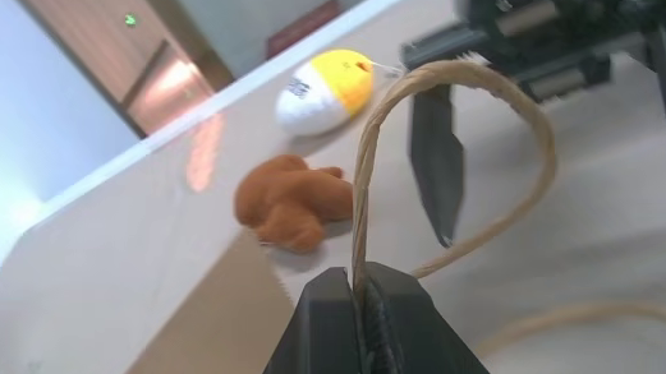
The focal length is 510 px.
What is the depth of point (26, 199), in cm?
84.0
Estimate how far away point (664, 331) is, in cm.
18.3
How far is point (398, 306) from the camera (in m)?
0.074
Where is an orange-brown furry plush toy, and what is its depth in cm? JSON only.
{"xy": [285, 199], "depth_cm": 34.8}
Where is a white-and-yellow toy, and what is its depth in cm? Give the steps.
Location: (327, 91)
Endpoints: (279, 123), (371, 61)
Apparent span = √((371 - 279)² + (123 - 61)²) = 111 px
Real span ≈ 9.9 cm
Distance from the camera = focal length · real span / apparent span = 510 · 9.9 / 111 = 45.5 cm
